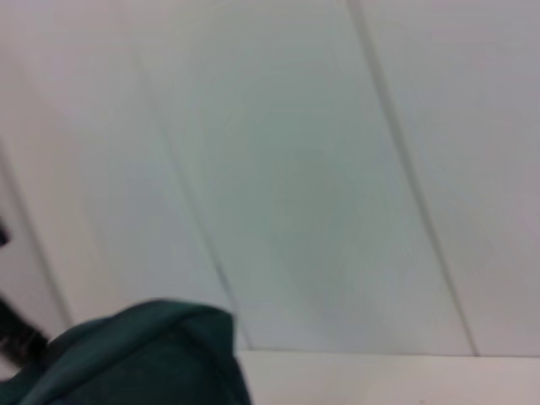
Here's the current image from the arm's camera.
- what is distance between the spot at pixel x=352, y=387 and the spot at pixel x=83, y=87
(A) 31.8 cm
(B) 16.4 cm
(C) 8.4 cm
(D) 61.9 cm
- (D)
- What's the camera's distance to the spot at pixel x=352, y=387?
(A) 53.8 cm
(B) 31.4 cm
- (A)
- Which is further into the scene, the spot at pixel x=498, y=353 or the spot at pixel x=481, y=90?
(A) the spot at pixel x=481, y=90
(B) the spot at pixel x=498, y=353
- (B)
- How far into the scene is the spot at pixel x=97, y=94, counting from the camera?
(A) 131.6 cm
(B) 81.0 cm
- (B)
